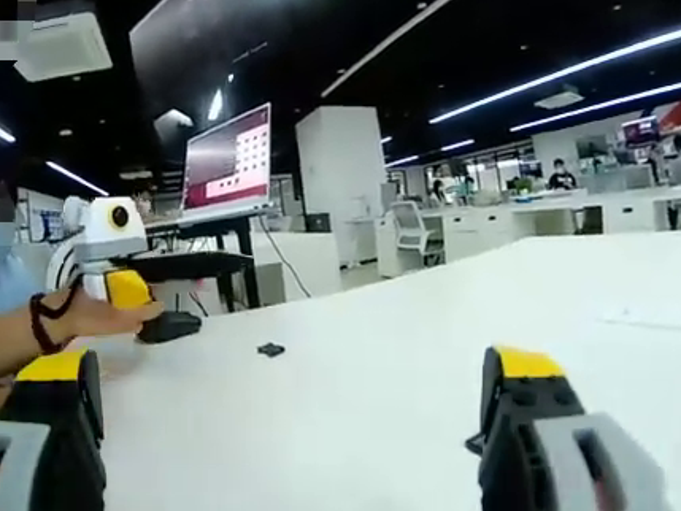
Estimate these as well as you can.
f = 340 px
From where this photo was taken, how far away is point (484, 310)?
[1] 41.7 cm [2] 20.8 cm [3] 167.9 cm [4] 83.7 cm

[1]

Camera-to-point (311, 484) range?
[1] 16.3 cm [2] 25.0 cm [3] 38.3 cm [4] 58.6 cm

[1]

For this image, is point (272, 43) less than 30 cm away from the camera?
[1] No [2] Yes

[1]

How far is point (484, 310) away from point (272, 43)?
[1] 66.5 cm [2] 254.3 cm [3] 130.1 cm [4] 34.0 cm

[1]

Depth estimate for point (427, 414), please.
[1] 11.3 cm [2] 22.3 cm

[2]

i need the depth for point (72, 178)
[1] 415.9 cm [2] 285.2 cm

[1]

